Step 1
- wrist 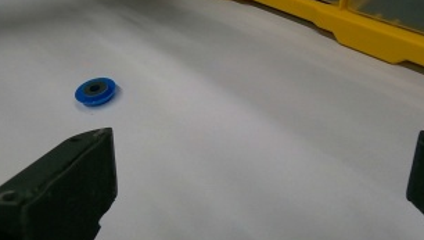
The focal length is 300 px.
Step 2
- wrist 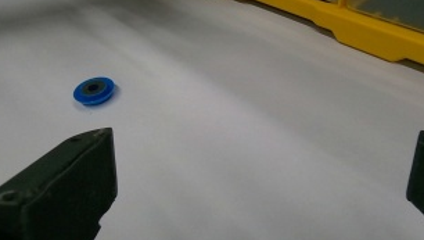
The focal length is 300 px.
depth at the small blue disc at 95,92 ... 22.5 centimeters
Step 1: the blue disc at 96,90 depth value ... 23.0 centimeters
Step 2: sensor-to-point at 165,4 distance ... 33.2 centimeters
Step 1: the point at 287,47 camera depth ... 26.0 centimeters
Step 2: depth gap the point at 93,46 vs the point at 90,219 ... 20.1 centimeters
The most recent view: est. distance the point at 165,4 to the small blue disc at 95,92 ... 15.5 centimeters
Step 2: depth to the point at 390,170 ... 16.5 centimeters
